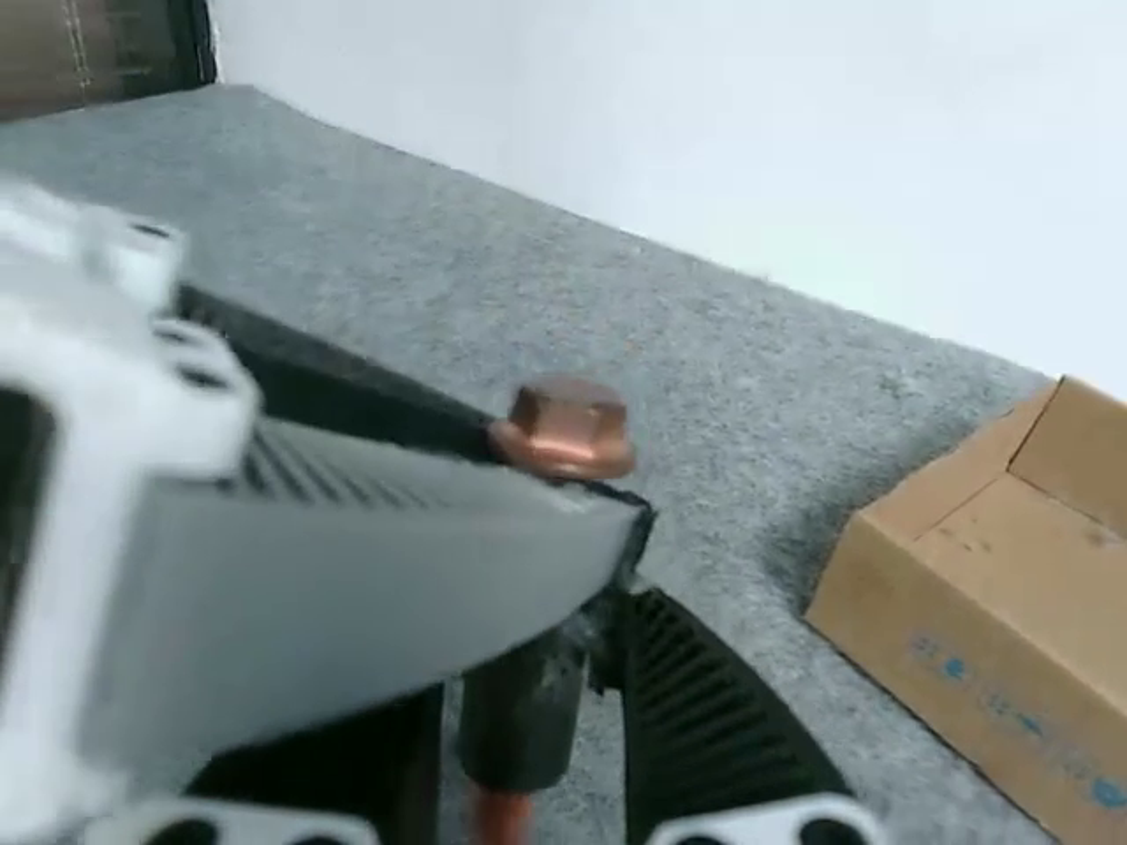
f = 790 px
[request] The box at [1018, 664] is where the copper bolt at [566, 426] has to end up. Which way does it move, left or right?
[reply] right
[request] With respect to the box at [1018, 664], where is the copper bolt in depth from the camera: closer or farther?
[reply] closer
[request] is the copper bolt down or up from the box at [1018, 664] in the photo? one word answer
[reply] up
[request] Is the copper bolt wider than a width of 4 centimetres?
[reply] no
